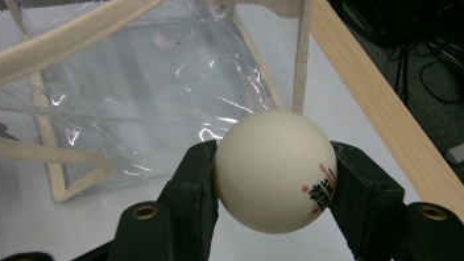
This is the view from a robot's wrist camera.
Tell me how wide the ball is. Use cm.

My estimate is 3.6cm.

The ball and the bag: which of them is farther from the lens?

Probably the bag.

